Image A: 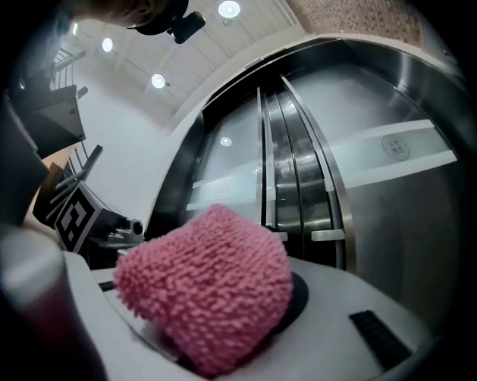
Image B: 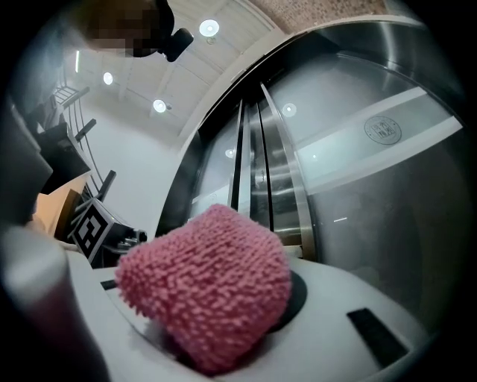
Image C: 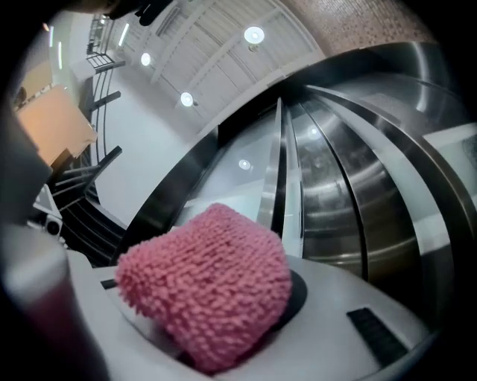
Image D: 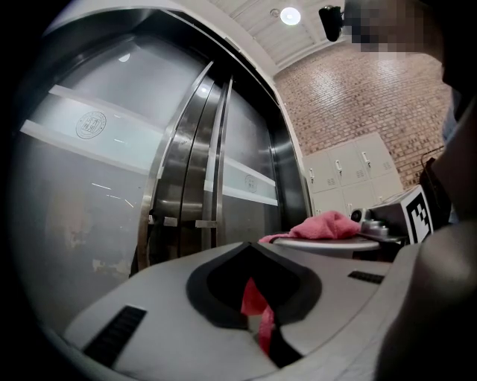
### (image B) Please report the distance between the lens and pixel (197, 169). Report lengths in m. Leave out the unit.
1.27

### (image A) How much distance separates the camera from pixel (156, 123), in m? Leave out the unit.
3.44

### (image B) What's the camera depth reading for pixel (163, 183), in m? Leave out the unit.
3.61

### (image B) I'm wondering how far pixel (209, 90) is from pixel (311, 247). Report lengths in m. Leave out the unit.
4.42

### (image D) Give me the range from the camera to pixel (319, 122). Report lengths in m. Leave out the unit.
1.48

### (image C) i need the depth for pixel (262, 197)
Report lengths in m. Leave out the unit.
0.16

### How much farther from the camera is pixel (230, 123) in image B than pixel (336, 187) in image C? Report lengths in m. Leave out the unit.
0.97

